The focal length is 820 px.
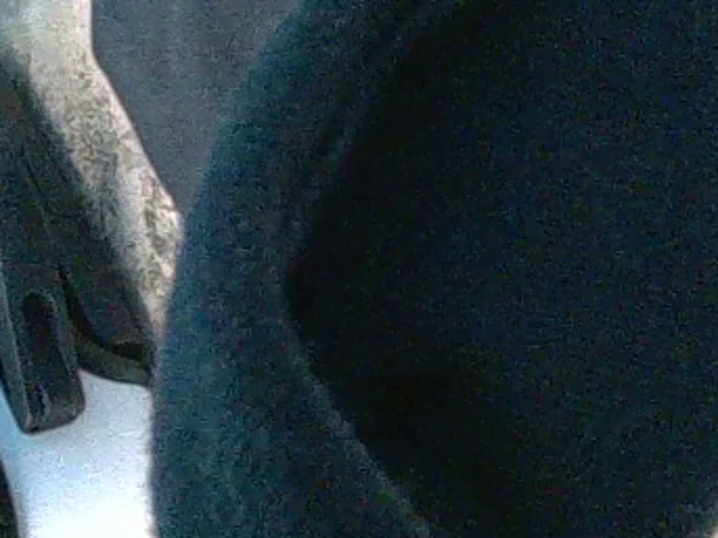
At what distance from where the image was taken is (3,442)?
0.264m

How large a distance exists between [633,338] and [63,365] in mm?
222

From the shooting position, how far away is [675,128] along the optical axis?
110 millimetres

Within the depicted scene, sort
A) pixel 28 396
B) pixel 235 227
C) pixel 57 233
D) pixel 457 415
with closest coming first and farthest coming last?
pixel 235 227 < pixel 457 415 < pixel 28 396 < pixel 57 233

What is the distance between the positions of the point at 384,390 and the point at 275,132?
0.115ft

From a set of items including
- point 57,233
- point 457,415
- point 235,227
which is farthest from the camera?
point 57,233

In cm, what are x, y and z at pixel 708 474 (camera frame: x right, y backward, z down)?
(4.3, -10.5, 2.5)

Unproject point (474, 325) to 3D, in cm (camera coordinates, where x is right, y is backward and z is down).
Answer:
(1.4, -10.2, 0.7)

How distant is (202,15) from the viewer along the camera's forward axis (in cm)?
27.7

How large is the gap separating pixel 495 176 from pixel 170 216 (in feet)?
0.788

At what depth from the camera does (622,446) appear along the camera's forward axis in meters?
0.102

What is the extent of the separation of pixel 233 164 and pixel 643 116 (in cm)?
5.9

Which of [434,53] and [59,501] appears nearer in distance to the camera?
[434,53]

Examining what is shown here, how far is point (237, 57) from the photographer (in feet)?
0.883

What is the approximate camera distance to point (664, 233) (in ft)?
0.353

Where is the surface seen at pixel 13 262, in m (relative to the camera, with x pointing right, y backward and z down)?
(-0.117, -0.274, -0.002)

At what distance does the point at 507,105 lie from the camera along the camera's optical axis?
10.9cm

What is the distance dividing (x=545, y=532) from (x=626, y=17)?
6.9 centimetres

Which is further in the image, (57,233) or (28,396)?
(57,233)

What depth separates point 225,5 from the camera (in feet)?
0.884

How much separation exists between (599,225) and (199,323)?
0.056 m

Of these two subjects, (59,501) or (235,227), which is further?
(59,501)

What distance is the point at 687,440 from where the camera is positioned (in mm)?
104
